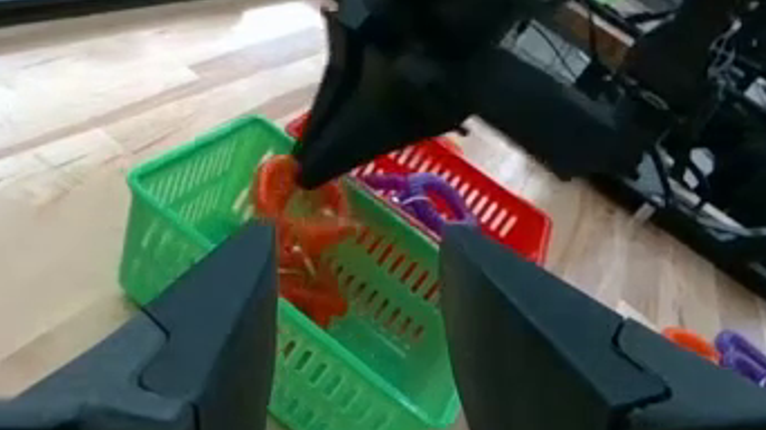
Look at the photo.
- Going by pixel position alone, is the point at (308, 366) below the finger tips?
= yes
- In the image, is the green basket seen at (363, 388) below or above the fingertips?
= below
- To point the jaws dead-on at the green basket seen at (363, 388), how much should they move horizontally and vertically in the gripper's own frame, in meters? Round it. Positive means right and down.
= [0.01, 0.11]
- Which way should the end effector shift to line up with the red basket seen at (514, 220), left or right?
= right
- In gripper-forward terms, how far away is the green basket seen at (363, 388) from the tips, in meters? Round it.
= 0.11
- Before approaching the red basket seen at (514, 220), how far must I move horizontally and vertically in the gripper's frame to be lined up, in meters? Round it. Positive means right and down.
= [0.11, 0.14]
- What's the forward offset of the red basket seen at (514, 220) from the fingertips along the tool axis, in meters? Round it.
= 0.29
